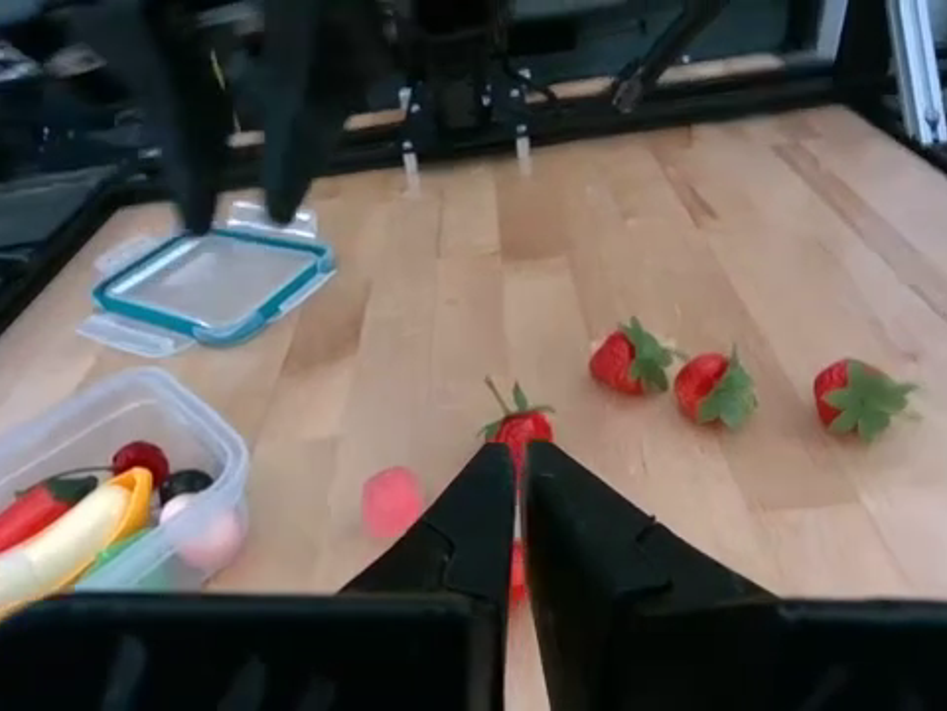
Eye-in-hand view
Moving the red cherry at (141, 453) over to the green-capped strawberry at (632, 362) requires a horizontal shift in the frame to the right.
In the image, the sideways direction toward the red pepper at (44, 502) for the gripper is left.
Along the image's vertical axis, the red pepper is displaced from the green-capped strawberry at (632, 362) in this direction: down.
